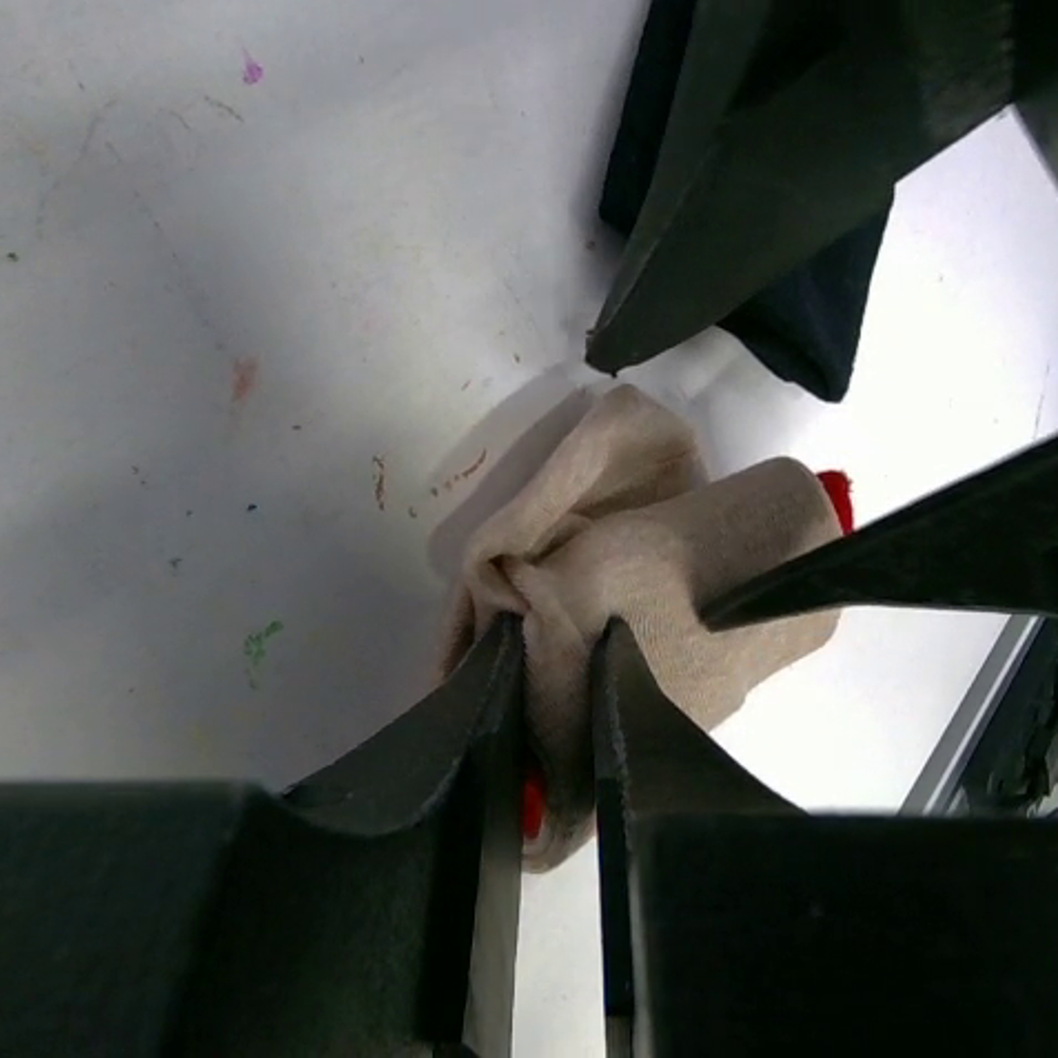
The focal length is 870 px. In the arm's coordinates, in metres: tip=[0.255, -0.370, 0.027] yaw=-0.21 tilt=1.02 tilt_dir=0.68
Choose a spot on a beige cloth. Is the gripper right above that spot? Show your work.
Beige cloth: at (615, 531)
Spot straight below the gripper: (496, 614)
Gap right in the image ≈ 0.006 m
Gap up in the image ≈ 0.018 m
Image right, in the arm's axes = (cos(yaw), sin(yaw)) = (cos(-0.21), sin(-0.21)) = (0.978, -0.208)
Image up, in the arm's axes = (-sin(yaw), cos(yaw)) = (0.208, 0.978)
Move = gap right * image right + gap up * image up = 0.006 * (0.978, -0.208) + 0.018 * (0.208, 0.978) = (0.010, 0.016) m
New position = tip + move = (0.255, -0.370) + (0.010, 0.016) = (0.265, -0.354) m
Length of the move = sqrt(0.010^2 + 0.016^2) = 0.019 m
Lined up (within 0.02 m)? 0.019 < 0.02, so yes
